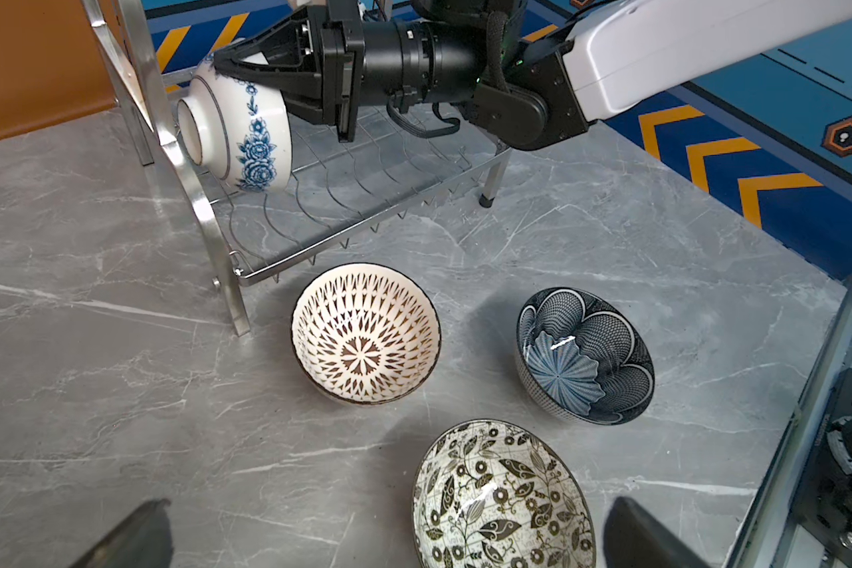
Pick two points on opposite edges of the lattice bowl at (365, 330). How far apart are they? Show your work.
Real size: about 10.6 cm
Edge pixels: (366, 263), (366, 404)
Size in the image = 404 - 263 = 141 px
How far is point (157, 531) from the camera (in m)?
0.09
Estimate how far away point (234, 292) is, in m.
0.34
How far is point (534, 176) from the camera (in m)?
0.57
